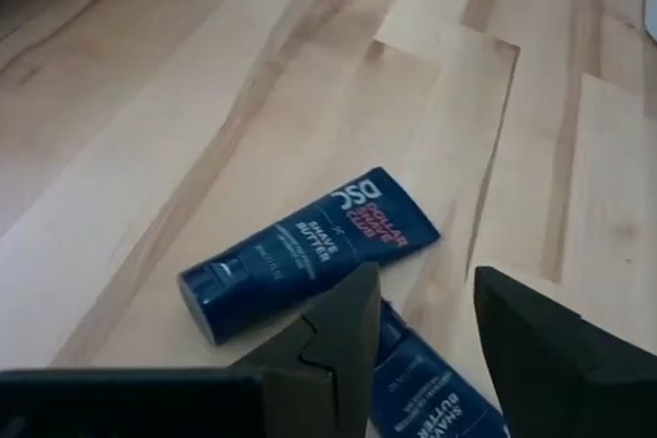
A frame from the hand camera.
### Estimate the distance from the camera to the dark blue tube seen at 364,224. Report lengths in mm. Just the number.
174

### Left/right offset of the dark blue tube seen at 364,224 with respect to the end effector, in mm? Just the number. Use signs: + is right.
-21

